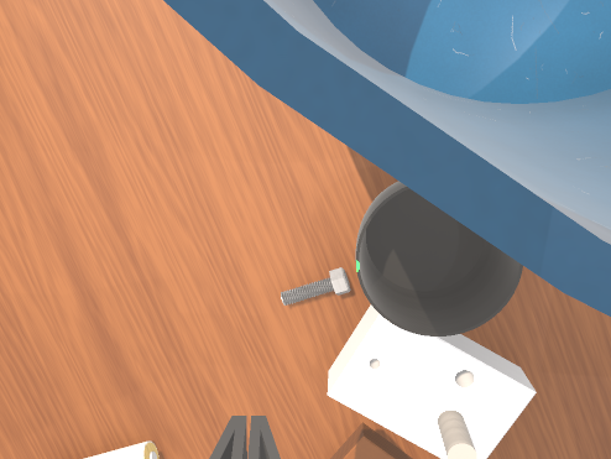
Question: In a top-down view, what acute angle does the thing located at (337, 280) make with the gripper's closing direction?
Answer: 20 degrees

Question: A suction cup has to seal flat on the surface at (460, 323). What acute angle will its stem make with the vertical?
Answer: 88 degrees

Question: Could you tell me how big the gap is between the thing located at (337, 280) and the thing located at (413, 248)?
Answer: 1.1 cm

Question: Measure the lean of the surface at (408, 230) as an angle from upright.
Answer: 90 degrees

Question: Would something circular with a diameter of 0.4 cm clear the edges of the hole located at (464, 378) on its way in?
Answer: yep

